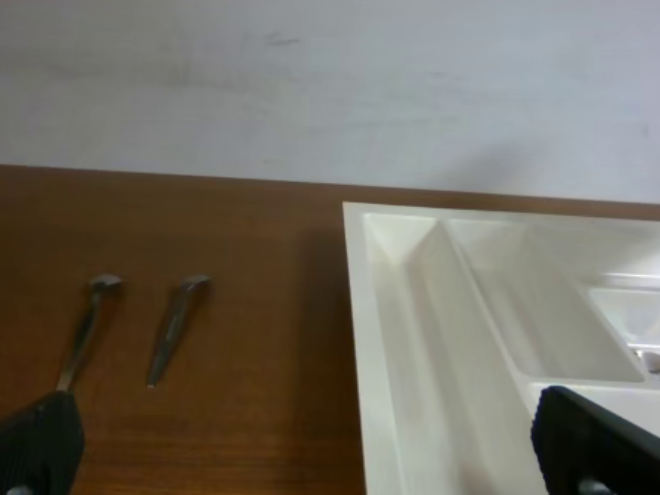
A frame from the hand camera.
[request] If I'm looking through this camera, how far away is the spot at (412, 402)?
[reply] 33.4 centimeters
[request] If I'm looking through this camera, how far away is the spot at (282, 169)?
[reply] 61.8 centimeters
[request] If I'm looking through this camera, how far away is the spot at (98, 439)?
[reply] 27.7 centimeters
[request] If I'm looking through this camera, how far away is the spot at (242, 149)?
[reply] 60.3 centimeters
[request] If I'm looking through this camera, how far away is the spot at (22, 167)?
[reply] 59.9 centimeters
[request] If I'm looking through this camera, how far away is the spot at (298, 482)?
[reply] 26.7 centimeters
